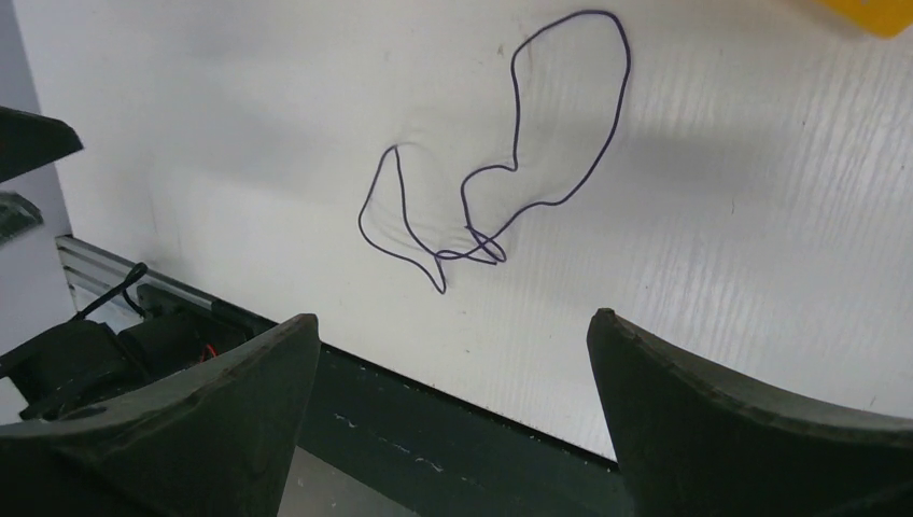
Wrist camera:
### How close are the fingertips to the yellow bin located at (883, 22), distance-wise? Round it.
20 centimetres

